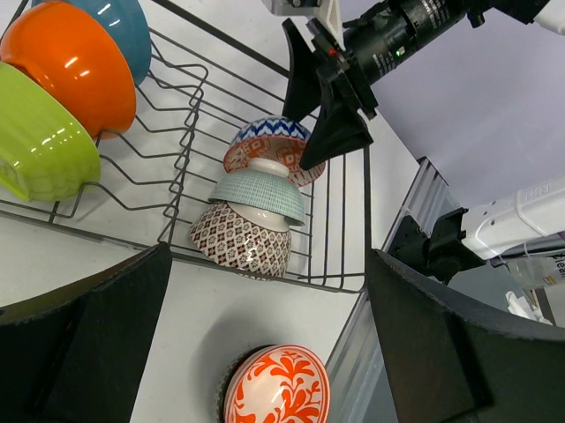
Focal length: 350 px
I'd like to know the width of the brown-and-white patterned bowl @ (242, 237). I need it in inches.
For the brown-and-white patterned bowl @ (242, 237), the width is 2.4 in.

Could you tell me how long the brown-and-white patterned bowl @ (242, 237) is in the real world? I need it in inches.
In real life, the brown-and-white patterned bowl @ (242, 237) is about 4.0 in long.

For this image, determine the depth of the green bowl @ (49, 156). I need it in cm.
From the lens, the green bowl @ (49, 156) is about 24.1 cm away.

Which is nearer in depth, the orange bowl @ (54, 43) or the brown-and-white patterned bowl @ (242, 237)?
Of the orange bowl @ (54, 43) and the brown-and-white patterned bowl @ (242, 237), the one in front from the camera's view is the orange bowl.

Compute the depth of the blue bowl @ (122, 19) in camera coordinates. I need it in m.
The blue bowl @ (122, 19) appears at a camera distance of 0.292 m.

